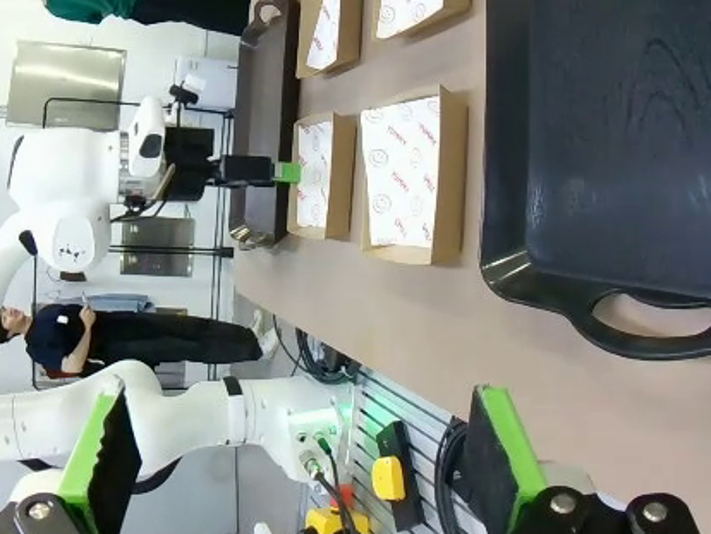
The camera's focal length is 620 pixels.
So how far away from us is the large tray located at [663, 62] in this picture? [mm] It's roughly 303mm from the lens.
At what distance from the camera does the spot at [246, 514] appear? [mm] The depth is 4207mm.
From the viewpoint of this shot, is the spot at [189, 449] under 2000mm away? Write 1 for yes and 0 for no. 1
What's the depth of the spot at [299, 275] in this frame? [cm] The spot at [299, 275] sits about 83.2cm away.
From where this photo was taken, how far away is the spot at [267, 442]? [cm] 100.7cm from the camera.
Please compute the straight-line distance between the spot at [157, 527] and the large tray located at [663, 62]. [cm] I get 483.2cm.
